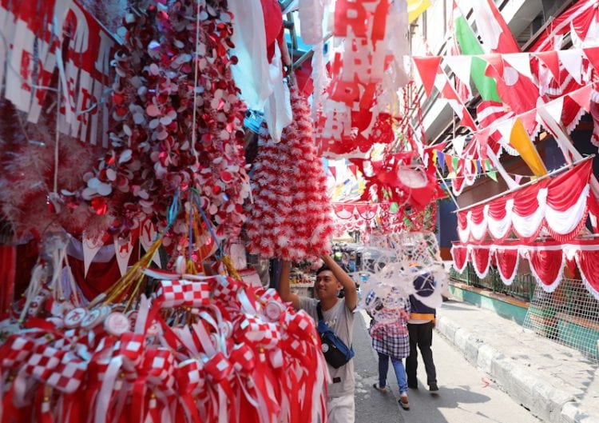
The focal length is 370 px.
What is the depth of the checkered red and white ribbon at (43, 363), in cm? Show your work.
Opposite edges: (53, 347), (32, 377)
Actual size ≈ 7.7 cm
Apparent size = √((53 - 32)² + (377 - 347)²) = 37 px
Distance from the camera = focal length × actual size / apparent size = 370 × 7.7 / 37 = 77.0 cm
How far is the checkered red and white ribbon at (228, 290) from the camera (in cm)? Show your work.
Opposite edges: (213, 285), (242, 285)
Actual size ≈ 8.9 cm
Apparent size = 242 - 213 = 29 px
Distance from the camera = focal length × actual size / apparent size = 370 × 8.9 / 29 = 113.6 cm
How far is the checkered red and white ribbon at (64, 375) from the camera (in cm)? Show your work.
Opposite edges: (78, 357), (57, 389)
Actual size ≈ 8.3 cm
Apparent size = √((78 - 57)² + (389 - 357)²) = 38 px
Distance from the camera = focal length × actual size / apparent size = 370 × 8.3 / 38 = 80.8 cm
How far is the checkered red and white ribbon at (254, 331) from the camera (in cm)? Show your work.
Opposite edges: (235, 323), (279, 341)
Actual size ≈ 12.8 cm
Apparent size = √((279 - 235)² + (341 - 323)²) = 48 px
Distance from the camera = focal length × actual size / apparent size = 370 × 12.8 / 48 = 98.7 cm
